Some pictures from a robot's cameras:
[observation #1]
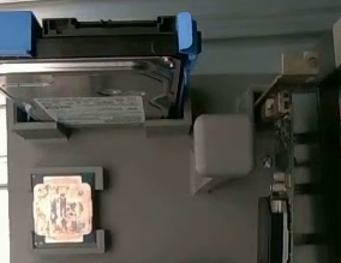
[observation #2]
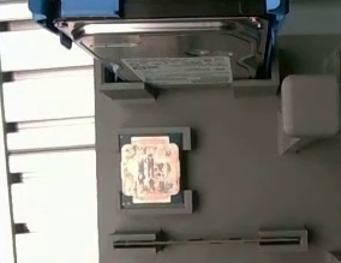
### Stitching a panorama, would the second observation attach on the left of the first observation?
yes

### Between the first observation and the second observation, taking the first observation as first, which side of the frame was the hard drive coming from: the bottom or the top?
the bottom

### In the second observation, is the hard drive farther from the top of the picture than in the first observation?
no

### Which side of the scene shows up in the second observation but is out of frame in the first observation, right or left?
left

